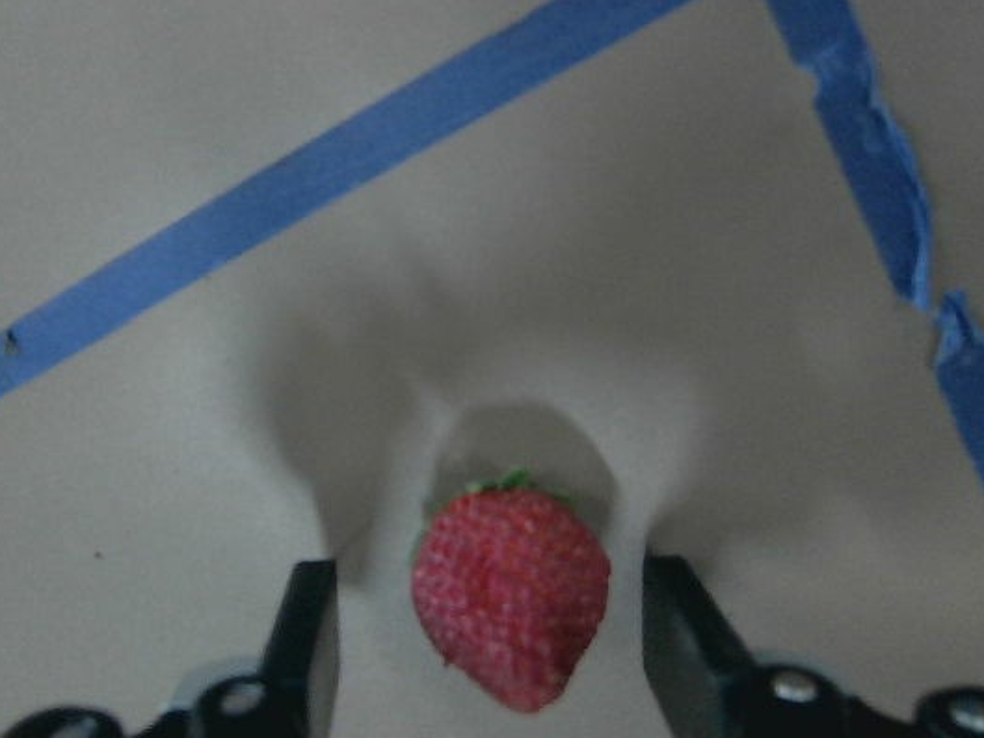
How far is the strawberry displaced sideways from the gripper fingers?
Right: 0.2 cm
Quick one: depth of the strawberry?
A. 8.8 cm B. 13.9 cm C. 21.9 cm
B
